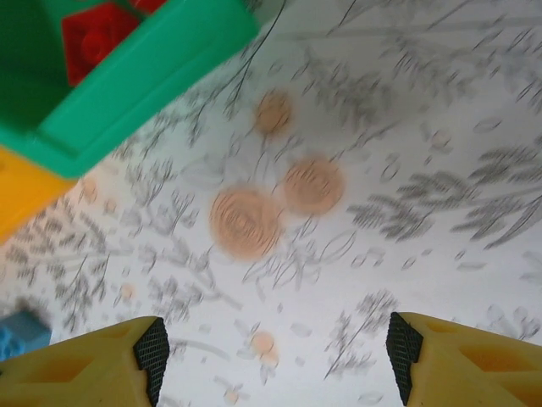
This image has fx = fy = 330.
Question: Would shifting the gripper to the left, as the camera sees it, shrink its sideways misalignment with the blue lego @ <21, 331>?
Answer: yes

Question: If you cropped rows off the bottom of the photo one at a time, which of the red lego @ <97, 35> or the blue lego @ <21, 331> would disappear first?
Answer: the blue lego

